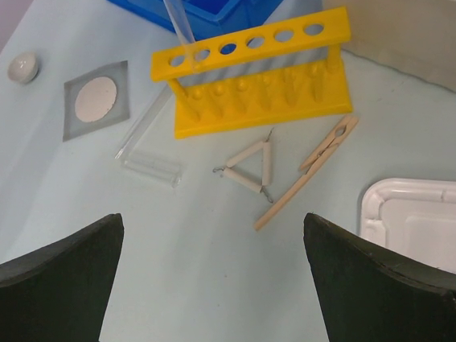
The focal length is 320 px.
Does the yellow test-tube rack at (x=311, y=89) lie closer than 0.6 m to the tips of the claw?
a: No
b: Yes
b
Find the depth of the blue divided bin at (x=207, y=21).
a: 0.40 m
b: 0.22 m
a
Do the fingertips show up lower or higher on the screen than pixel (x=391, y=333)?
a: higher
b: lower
a
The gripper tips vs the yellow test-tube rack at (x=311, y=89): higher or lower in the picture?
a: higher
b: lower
b
